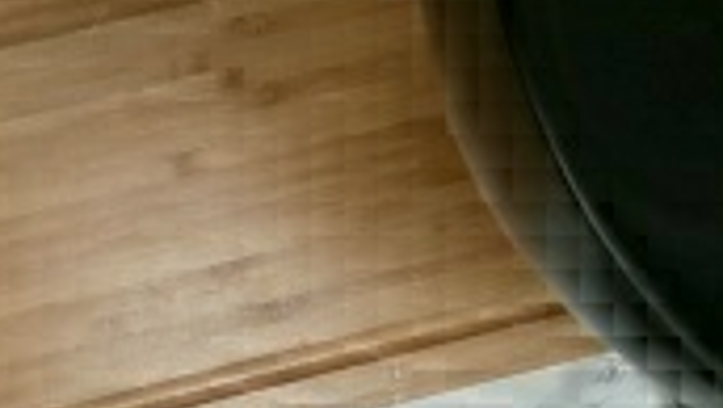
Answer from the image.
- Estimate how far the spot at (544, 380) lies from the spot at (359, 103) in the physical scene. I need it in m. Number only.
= 0.108
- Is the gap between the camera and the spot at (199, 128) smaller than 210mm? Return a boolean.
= False
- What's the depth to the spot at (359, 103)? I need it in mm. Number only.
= 406
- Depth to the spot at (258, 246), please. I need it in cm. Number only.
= 39.9
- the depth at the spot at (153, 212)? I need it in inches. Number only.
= 15.5
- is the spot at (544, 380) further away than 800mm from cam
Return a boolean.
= False
